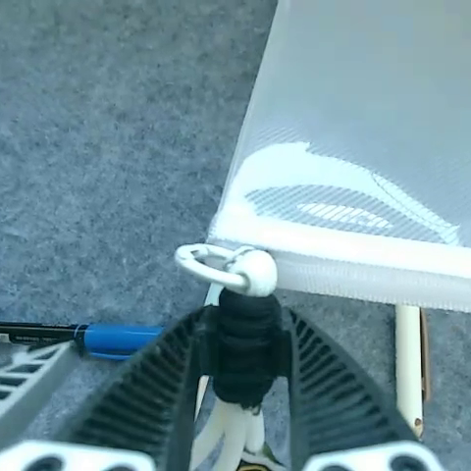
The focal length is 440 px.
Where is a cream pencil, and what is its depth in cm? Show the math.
Position in the image: (408, 368)
Edges: (395, 371), (428, 371)
Size in the image = 428 - 395 = 33 px
Physical size ≈ 1.5 cm
Distance = focal length * physical size / size in the image = 440 * 1.5 / 33 = 20.0 cm
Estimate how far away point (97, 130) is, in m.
0.263
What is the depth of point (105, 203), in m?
0.247
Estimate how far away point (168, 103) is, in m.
0.262
